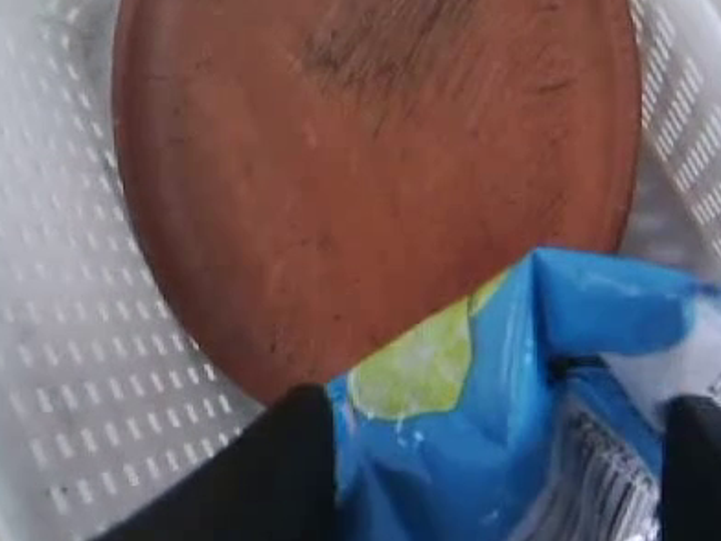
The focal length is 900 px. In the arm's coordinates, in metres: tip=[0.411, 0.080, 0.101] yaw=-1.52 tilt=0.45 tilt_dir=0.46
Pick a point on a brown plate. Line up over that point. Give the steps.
Brown plate: at (377, 94)
Spot straight below the gripper: (489, 481)
Gap right in the image ~ -0.040 m
Gap up in the image ~ 0.069 m
Image right, in the arm's axes = (cos(yaw), sin(yaw)) = (cos(-1.52), sin(-1.52)) = (0.051, -0.999)
Image up, in the arm's axes = (-sin(yaw), cos(yaw)) = (0.999, 0.051)
Move = gap right * image right + gap up * image up = -0.040 * (0.051, -0.999) + 0.069 * (0.999, 0.051) = (0.067, 0.043) m
Target = tip + move = (0.411, 0.080) + (0.067, 0.043) = (0.478, 0.123) m
Length of the move = sqrt(0.067**2 + 0.043**2) = 0.080 m
Lined up before the move (within 0.02 m)? 0.080 >= 0.02, so no
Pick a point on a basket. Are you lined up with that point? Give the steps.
Basket: at (19, 177)
Spot straight below the gripper: (489, 481)
Gap right in the image ~ -0.116 m
Gap up in the image ~ 0.047 m
Image right, in the arm's axes = (cos(yaw), sin(yaw)) = (cos(-1.52), sin(-1.52)) = (0.051, -0.999)
Image up, in the arm's axes = (-sin(yaw), cos(yaw)) = (0.999, 0.051)
Move = gap right * image right + gap up * image up = -0.116 * (0.051, -0.999) + 0.047 * (0.999, 0.051) = (0.041, 0.118) m
Target = tip + move = (0.411, 0.080) + (0.041, 0.118) = (0.452, 0.198) m
Length of the move = sqrt(0.041**2 + 0.118**2) = 0.125 m
Lined up (within 0.02 m)? 0.125 >= 0.02, so no
